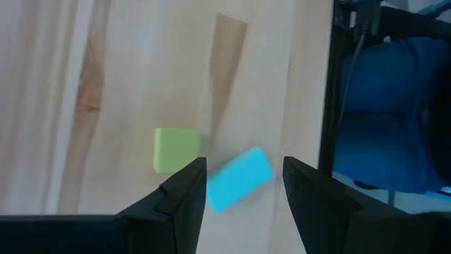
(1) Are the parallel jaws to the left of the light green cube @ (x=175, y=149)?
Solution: No.
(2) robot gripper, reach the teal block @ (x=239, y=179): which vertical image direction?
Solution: Down.
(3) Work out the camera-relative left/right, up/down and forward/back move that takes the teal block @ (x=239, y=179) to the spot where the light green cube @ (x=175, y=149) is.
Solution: Left: 5.3 cm / up: 2.5 cm / back: 0.6 cm.
